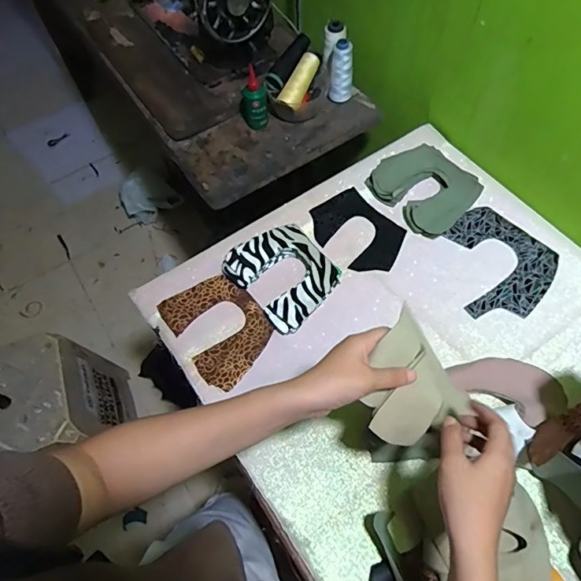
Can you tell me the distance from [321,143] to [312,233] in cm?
21.4

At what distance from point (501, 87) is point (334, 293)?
39.3cm

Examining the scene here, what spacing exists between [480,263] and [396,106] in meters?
0.381

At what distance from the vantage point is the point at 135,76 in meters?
0.891

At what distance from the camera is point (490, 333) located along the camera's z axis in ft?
2.092

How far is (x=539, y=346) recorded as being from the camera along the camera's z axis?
24.51 inches

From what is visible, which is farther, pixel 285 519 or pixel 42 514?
pixel 285 519

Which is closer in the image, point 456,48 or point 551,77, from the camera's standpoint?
point 551,77

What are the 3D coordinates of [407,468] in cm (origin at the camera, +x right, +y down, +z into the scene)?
(14.5, 22.1, 55.5)

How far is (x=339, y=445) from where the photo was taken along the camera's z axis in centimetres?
57.8

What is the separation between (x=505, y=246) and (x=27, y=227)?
5.316 feet

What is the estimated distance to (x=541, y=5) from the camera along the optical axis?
55.8 cm

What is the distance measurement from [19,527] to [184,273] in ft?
1.491

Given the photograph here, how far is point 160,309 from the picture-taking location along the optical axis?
26.46 inches

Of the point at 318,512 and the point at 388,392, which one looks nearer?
the point at 388,392

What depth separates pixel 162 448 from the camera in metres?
0.382

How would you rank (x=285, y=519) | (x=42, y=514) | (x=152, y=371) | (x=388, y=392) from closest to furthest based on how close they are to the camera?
(x=42, y=514) → (x=388, y=392) → (x=285, y=519) → (x=152, y=371)

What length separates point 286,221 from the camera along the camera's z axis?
0.724m

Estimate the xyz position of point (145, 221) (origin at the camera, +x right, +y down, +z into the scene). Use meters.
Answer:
(-0.522, -0.247, 1.608)

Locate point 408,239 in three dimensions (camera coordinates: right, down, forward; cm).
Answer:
(18.9, -8.2, 71.8)

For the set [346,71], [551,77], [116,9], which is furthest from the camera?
[116,9]

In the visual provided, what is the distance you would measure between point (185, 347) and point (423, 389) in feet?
1.173

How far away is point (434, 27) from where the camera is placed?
723 millimetres
